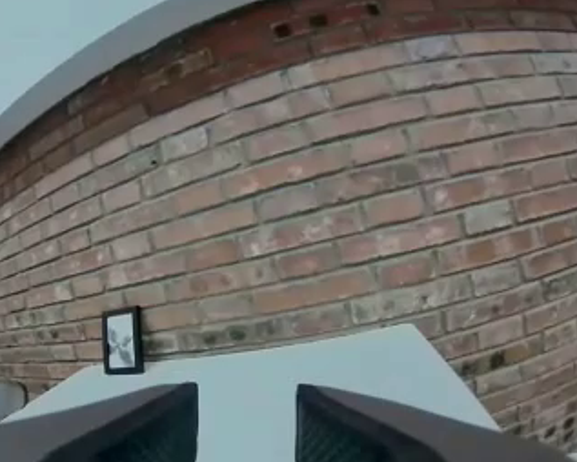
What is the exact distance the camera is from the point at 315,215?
51.1 cm

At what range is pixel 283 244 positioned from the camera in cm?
51.7

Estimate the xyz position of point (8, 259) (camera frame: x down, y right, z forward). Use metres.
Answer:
(0.071, -0.869, 0.594)

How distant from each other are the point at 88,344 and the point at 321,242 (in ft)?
2.122

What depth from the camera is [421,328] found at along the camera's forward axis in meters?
0.494

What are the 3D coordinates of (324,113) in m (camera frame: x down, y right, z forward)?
(-0.221, 0.071, 0.505)

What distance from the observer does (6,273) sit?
1.957 feet

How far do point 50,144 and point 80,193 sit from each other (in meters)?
0.196

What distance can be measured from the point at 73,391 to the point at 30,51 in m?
0.795

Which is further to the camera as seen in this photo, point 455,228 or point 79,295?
point 79,295

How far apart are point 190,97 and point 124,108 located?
16.9cm

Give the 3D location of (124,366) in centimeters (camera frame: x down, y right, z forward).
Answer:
(29.8, -35.6, 49.3)

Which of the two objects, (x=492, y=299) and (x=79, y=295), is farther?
(x=79, y=295)

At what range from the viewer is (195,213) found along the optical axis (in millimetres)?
534

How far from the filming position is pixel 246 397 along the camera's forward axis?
0.366 m

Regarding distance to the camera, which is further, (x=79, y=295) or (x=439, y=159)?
(x=79, y=295)

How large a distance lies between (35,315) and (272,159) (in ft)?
2.669

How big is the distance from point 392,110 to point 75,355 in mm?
968

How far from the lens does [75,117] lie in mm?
555

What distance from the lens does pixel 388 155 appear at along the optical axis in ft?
1.627

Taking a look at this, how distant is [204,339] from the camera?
535 mm
